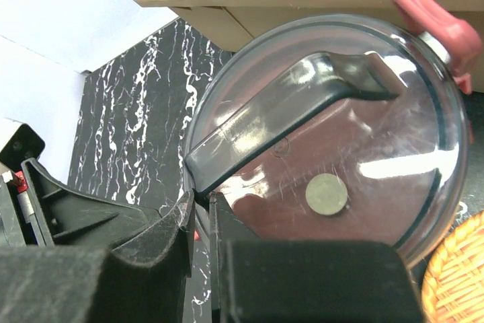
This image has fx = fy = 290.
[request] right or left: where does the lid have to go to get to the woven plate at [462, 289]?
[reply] right
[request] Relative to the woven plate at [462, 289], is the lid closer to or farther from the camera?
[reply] closer
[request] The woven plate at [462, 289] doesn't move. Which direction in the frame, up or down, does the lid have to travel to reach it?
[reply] down
